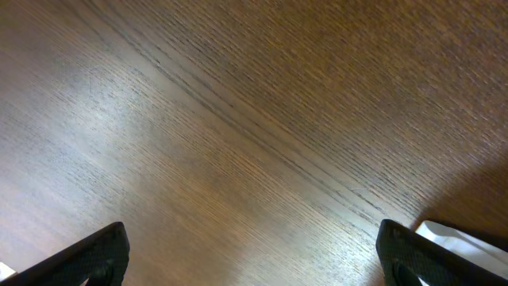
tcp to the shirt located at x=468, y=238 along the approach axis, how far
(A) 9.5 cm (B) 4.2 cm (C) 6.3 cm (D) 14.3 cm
(B)
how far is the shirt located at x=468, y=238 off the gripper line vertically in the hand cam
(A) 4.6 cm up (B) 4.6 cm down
(B)
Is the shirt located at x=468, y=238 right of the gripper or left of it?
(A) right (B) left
(A)
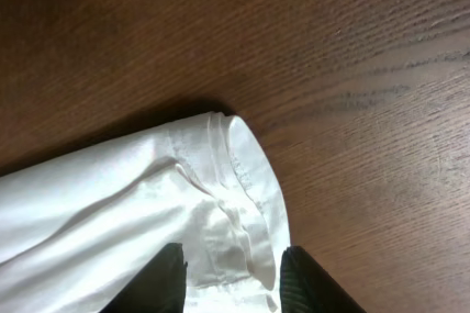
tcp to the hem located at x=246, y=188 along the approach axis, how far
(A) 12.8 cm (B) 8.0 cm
(B)
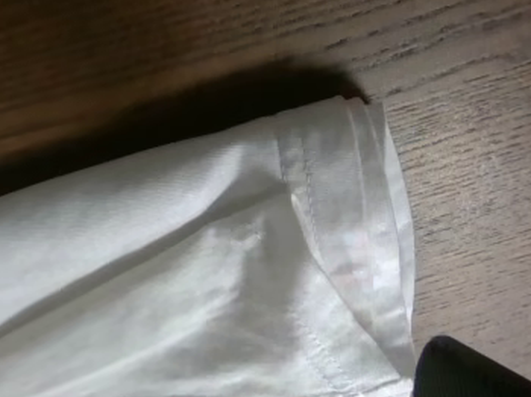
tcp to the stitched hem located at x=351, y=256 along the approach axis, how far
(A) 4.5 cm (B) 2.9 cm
(A)
